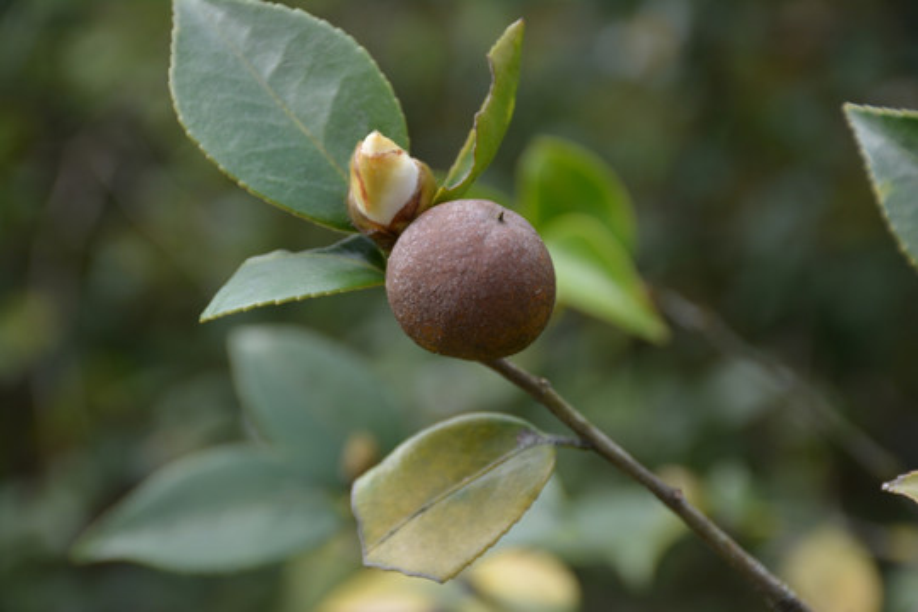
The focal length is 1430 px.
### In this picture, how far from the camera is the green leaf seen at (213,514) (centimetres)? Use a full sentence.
Relative to the camera, the green leaf seen at (213,514) sits at a depth of 36.8 centimeters.

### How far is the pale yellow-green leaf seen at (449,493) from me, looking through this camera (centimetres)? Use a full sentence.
The pale yellow-green leaf seen at (449,493) is at a depth of 25.9 centimeters.

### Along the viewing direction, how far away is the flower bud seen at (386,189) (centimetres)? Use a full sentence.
In this image, the depth of the flower bud seen at (386,189) is roughly 24.7 centimeters.

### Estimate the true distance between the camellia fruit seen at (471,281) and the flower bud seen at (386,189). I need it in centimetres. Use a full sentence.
Between the camellia fruit seen at (471,281) and the flower bud seen at (386,189), the distance is 2.6 centimeters.

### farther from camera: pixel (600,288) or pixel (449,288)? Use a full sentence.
Looking at pixel (600,288) and pixel (449,288), the one further back is pixel (600,288).

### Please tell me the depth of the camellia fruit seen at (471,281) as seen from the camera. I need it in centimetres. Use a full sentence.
From the viewpoint of this photo, the camellia fruit seen at (471,281) is 23.3 centimeters away.

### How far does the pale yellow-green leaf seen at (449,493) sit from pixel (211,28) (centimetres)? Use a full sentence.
The Euclidean distance from pixel (211,28) to the pale yellow-green leaf seen at (449,493) measures 9.6 centimeters.

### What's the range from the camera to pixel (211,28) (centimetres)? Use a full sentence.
The distance between the lens and pixel (211,28) is 26.3 centimeters.

